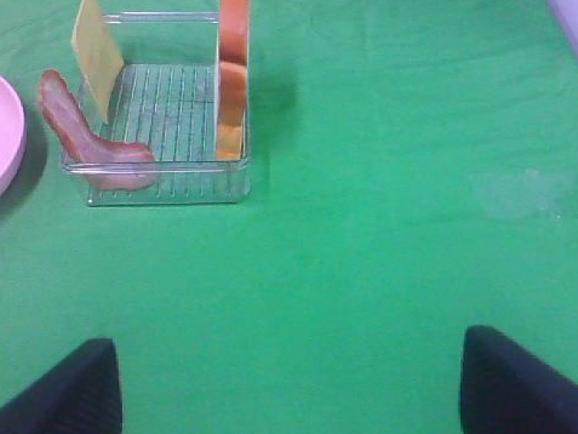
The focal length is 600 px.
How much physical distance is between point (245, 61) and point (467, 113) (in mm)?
225

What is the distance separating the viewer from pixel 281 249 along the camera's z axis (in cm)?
43.2

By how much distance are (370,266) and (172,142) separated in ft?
0.638

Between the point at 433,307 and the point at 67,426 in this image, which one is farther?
the point at 433,307

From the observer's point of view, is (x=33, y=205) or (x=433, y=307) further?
(x=33, y=205)

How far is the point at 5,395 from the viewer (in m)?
0.356

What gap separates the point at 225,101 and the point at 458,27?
30.9 cm

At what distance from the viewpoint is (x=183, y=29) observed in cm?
59.8

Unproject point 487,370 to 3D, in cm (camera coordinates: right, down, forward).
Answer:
(3.5, 2.7, 10.7)

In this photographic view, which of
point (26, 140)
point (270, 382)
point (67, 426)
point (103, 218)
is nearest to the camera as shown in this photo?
point (67, 426)

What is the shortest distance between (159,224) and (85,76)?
0.436ft

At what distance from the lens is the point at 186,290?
407 millimetres

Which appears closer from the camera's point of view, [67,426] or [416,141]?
[67,426]

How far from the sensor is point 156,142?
498 mm

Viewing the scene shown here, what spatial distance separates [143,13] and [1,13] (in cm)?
16.7

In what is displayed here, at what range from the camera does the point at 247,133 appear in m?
0.448

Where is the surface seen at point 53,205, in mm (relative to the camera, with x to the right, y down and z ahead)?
(-174, -9, 450)

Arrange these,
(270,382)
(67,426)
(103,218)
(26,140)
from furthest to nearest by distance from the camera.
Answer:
(26,140), (103,218), (270,382), (67,426)

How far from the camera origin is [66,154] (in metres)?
0.427

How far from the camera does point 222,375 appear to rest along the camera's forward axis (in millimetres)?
369

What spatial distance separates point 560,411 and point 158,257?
0.361 meters

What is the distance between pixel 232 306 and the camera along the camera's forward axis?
0.400 m

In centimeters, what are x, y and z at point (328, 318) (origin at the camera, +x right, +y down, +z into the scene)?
(2.6, 6.6, 39.7)
